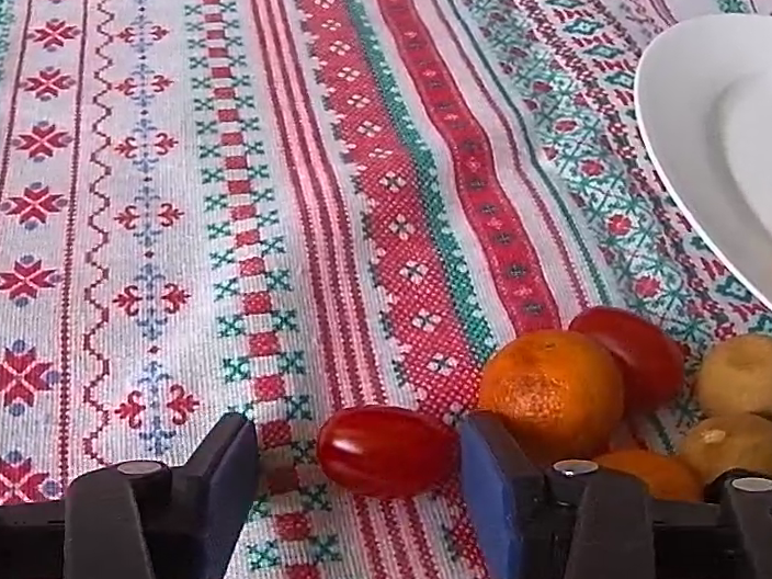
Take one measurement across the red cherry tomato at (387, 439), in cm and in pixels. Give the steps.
Actual span ≈ 2.0 cm
Edge pixels: (387, 406), (387, 501)
Span in the image = 501 - 406 = 95 px
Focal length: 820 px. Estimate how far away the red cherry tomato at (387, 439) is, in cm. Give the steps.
Distance = focal length × actual span / span in the image = 820 × 2.0 / 95 = 17.3 cm
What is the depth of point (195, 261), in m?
0.204
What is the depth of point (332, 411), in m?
0.182
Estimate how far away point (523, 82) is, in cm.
27.7
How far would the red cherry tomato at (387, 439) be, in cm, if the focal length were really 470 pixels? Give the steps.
Distance = focal length × actual span / span in the image = 470 × 2.0 / 95 = 9.9 cm
